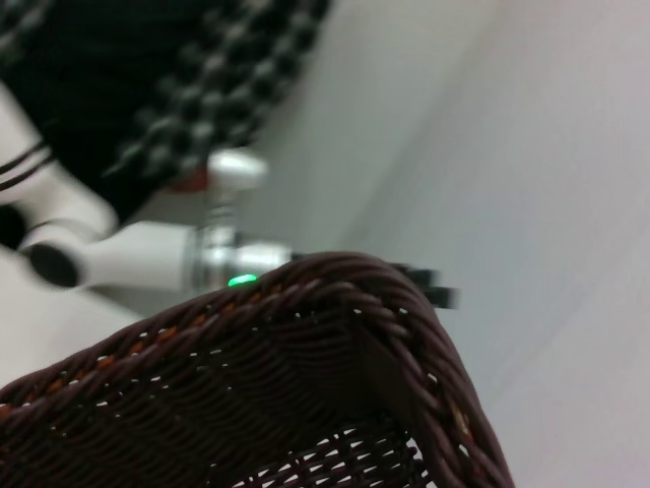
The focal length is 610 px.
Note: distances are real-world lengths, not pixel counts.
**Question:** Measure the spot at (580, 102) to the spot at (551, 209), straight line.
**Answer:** About 13.0 cm.

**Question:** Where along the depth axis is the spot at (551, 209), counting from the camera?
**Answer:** About 75.5 cm.

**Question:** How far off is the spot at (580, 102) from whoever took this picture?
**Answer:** About 73.5 cm.

